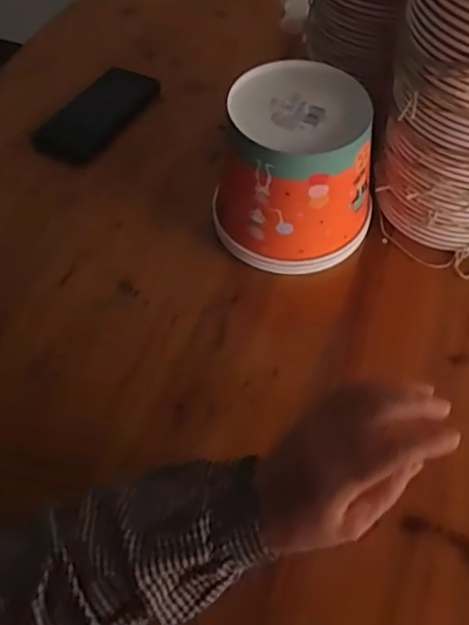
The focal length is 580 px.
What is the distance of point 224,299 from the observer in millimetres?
570

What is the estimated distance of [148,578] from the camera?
39.1cm

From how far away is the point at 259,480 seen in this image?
1.335 ft

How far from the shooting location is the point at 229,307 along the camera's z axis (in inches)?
22.29

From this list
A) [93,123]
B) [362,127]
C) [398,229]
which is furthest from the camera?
[93,123]

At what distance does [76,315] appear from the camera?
0.57m

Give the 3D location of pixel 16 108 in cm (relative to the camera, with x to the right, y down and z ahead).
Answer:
(-24.6, -23.6, 66.4)

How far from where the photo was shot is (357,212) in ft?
1.83

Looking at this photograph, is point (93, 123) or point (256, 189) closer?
point (256, 189)

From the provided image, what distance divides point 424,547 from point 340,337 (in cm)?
17.7

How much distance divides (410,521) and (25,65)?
0.66m

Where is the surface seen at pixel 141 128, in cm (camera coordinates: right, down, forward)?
(-11.4, -22.9, 70.1)

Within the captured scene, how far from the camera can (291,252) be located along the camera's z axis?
563mm

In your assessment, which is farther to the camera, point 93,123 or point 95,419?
point 93,123

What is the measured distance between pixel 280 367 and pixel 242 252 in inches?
4.74

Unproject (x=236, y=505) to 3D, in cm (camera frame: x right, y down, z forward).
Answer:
(0.5, 11.4, 40.0)

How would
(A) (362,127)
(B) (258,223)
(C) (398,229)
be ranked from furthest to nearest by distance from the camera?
(C) (398,229)
(B) (258,223)
(A) (362,127)

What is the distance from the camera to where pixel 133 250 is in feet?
2.00

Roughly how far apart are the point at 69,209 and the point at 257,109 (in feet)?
0.78

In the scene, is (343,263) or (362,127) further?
(343,263)

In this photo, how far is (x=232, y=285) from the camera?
1.895 ft

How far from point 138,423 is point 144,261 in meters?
0.17

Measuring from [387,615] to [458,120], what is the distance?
0.37 meters
